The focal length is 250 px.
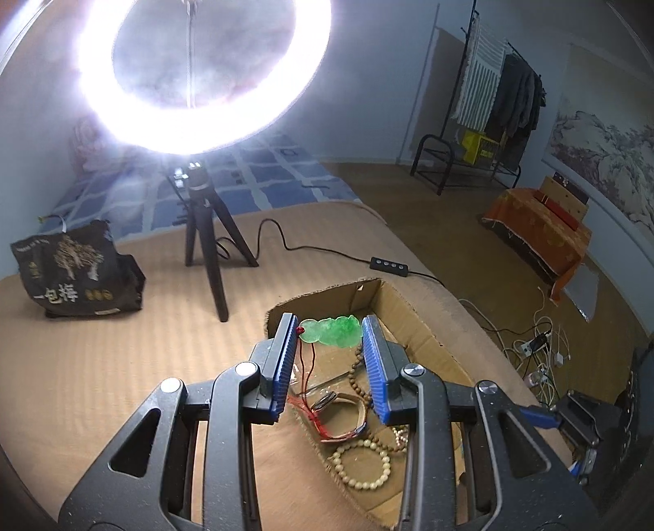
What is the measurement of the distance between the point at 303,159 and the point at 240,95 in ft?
2.24

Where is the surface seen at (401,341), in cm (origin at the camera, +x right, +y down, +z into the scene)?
(9.7, 11.0, 31.2)

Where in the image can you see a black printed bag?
[74,278]

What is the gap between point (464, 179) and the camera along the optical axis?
82.03 inches

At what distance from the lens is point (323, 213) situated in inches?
21.91

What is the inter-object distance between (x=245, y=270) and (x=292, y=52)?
1.045 feet

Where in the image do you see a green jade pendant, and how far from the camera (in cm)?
(332, 330), 11.8 cm

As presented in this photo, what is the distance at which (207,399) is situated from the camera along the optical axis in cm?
6.5

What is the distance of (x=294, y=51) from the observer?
0.17 m

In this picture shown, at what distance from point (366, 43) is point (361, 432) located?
1.89 m

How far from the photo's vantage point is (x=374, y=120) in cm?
166.0

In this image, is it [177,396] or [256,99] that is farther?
[256,99]

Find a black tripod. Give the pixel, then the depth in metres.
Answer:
(209, 253), 0.285 metres

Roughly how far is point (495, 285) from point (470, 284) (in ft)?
0.54

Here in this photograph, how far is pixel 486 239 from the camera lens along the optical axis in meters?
1.29

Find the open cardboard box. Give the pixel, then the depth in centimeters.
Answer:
(422,329), 28.2 centimeters

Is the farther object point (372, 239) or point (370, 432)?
point (372, 239)

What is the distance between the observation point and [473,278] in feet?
3.27

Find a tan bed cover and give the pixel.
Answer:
(102, 360)

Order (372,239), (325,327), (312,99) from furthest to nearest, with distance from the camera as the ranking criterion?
(312,99) > (372,239) > (325,327)

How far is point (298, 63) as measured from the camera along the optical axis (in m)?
0.18

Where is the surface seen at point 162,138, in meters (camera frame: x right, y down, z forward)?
(-0.168, -0.122, 0.195)
